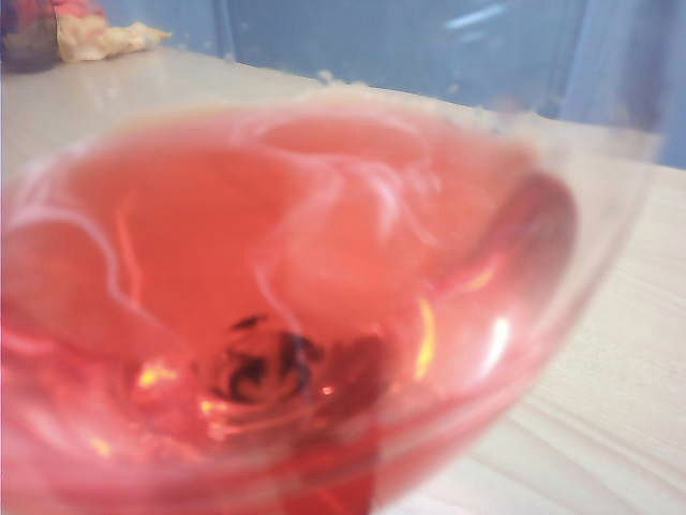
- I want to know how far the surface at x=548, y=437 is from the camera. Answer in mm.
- 188 mm
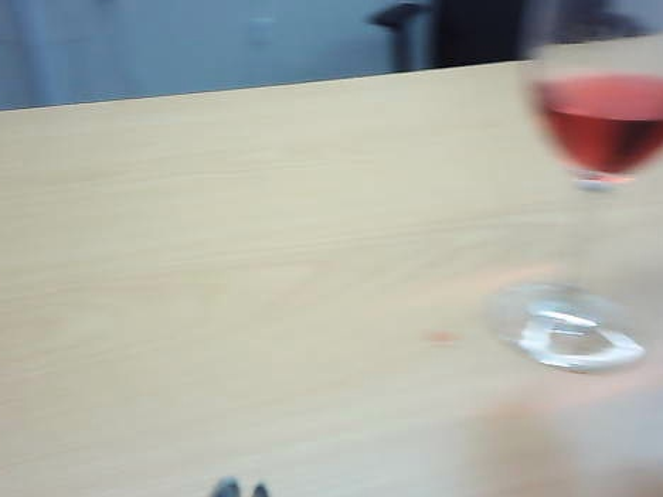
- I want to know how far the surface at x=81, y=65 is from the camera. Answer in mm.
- 1691 mm
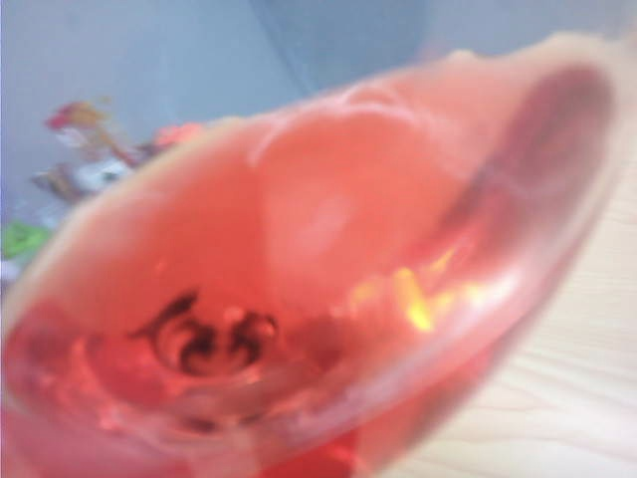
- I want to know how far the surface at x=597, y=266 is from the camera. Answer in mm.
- 261 mm
